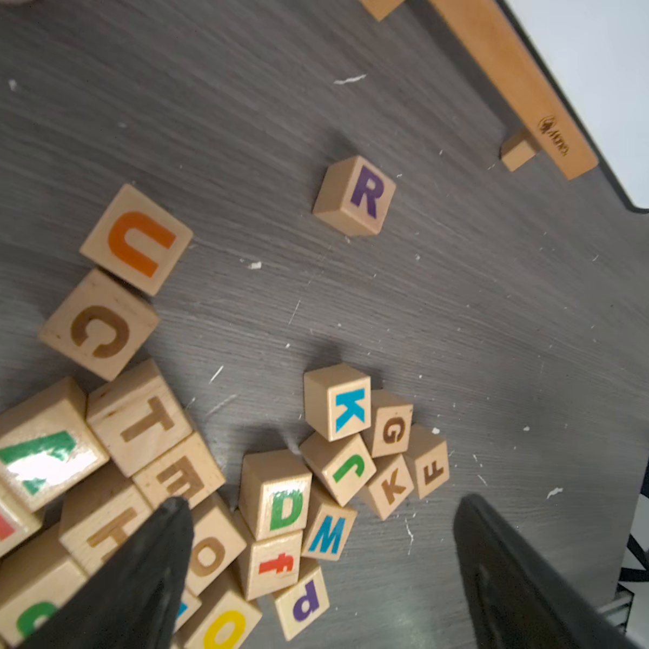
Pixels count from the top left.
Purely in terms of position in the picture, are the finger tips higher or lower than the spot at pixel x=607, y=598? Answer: The finger tips are higher in the picture.
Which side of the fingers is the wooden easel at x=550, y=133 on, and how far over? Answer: To line the gripper up with the wooden easel at x=550, y=133, it needs to move 154 millimeters right.
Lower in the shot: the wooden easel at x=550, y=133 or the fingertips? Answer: In the shot, the fingertips appear lower than the wooden easel at x=550, y=133.
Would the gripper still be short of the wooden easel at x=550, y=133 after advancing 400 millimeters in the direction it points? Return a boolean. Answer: false
